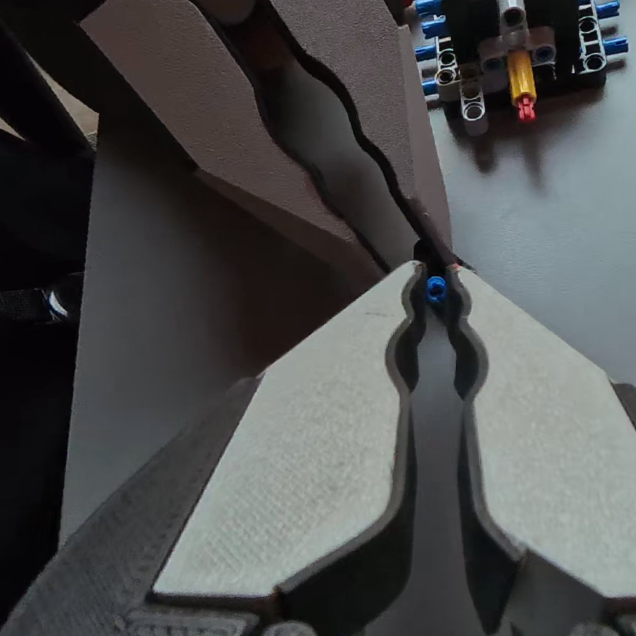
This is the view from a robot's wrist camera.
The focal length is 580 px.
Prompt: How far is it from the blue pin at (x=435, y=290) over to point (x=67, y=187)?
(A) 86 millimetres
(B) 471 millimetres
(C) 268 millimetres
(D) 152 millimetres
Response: C

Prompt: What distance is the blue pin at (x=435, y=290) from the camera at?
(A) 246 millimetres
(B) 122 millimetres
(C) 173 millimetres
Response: B

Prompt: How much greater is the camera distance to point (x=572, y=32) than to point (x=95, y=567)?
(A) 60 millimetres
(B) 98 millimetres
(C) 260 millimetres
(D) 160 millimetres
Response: B

